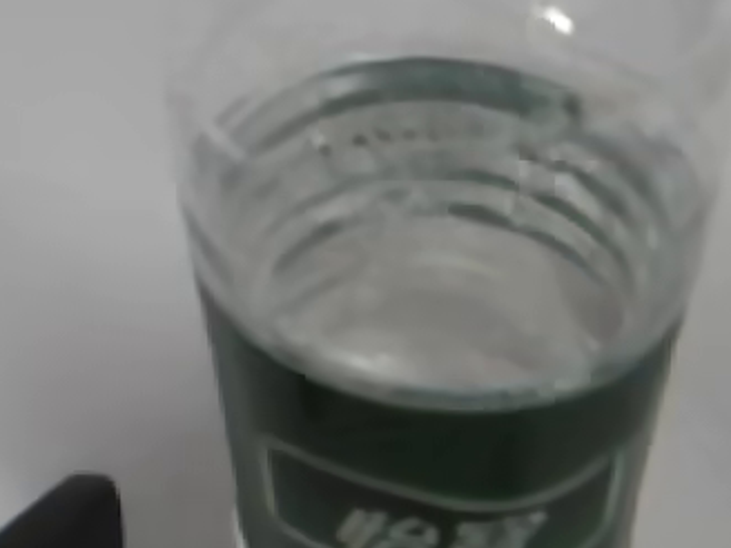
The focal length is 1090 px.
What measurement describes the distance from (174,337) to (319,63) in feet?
0.34

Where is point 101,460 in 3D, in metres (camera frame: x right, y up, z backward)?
(-0.046, -0.032, -0.197)

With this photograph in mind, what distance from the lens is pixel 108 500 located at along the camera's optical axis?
4.62 inches

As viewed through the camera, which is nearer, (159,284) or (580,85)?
(159,284)

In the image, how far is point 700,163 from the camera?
0.841ft

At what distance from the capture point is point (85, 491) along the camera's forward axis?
4.57 inches

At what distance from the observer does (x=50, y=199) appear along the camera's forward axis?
0.25m

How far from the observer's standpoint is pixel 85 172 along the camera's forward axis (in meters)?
0.26

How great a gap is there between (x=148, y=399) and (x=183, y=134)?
0.08 meters

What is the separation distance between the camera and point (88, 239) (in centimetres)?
24.0

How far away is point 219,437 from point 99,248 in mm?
60

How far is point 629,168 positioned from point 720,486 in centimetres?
9.0

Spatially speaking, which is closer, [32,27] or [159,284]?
[159,284]

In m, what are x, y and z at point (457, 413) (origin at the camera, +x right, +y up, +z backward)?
(0.009, -0.013, -0.102)

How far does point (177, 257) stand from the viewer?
0.773 feet

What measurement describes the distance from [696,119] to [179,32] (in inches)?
5.51

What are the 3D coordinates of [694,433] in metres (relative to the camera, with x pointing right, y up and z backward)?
(0.060, -0.029, -0.198)

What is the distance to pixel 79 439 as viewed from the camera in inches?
7.89

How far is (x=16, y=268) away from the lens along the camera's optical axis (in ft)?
0.77

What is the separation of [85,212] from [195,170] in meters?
0.03
